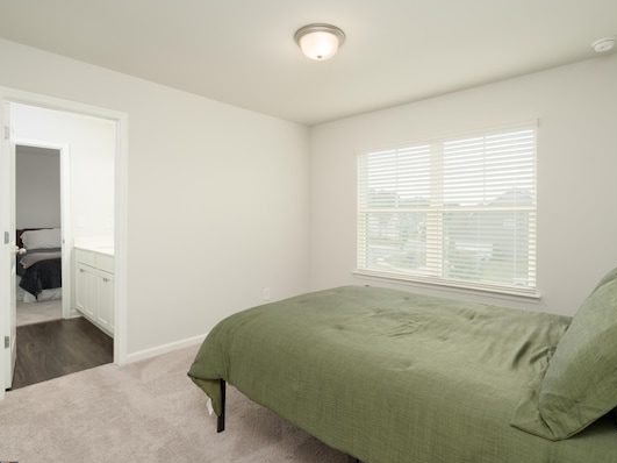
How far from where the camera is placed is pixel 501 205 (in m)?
3.12

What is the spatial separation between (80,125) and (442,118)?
167 inches

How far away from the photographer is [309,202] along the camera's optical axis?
4708mm

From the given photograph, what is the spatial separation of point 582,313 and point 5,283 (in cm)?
339

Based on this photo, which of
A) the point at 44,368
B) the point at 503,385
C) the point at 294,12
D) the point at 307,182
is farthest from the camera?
the point at 307,182

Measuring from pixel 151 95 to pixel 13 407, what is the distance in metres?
2.57

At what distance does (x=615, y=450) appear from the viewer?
3.05 feet

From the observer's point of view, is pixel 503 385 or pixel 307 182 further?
pixel 307 182

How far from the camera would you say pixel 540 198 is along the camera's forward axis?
2.90 metres

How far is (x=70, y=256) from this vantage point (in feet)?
15.1

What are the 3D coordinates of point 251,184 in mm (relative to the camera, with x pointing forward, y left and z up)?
(4053, 637, 527)

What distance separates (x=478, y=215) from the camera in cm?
328

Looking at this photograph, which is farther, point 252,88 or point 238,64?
point 252,88

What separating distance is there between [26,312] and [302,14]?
203 inches

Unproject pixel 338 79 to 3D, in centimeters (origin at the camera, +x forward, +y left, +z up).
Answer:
(309, -26, 130)

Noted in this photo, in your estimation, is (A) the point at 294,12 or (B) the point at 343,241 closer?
(A) the point at 294,12

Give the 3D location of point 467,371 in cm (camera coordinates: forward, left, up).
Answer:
(133, -60, -53)

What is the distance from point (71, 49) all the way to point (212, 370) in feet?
8.11

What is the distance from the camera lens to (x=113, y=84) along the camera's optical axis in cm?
301

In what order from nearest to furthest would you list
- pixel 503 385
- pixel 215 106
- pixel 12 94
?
pixel 503 385, pixel 12 94, pixel 215 106

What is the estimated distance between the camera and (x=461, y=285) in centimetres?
335

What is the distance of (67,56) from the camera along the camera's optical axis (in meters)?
2.76

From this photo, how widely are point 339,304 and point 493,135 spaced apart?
82.7 inches
